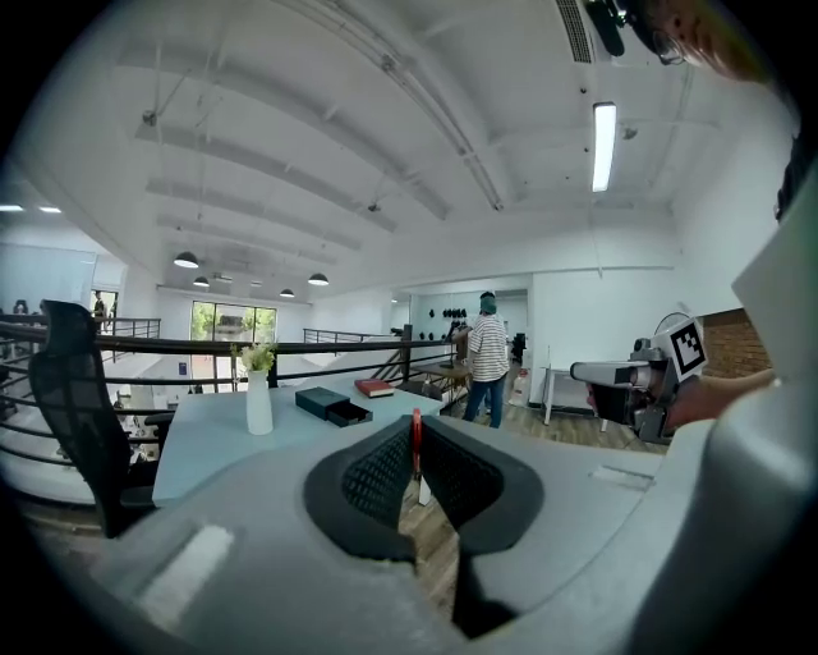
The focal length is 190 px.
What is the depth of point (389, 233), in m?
4.95
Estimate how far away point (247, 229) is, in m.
3.94
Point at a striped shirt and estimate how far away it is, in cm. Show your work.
Pixel: (487, 339)
Edges: (485, 316), (490, 381)
Size in pixels = √((490 − 485)² + (381 − 316)²) = 65 px
True size ≈ 69.7 cm
Depth = focal length × true size / size in pixels = 190 × 69.7 / 65 = 203.7 cm
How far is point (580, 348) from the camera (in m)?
2.35
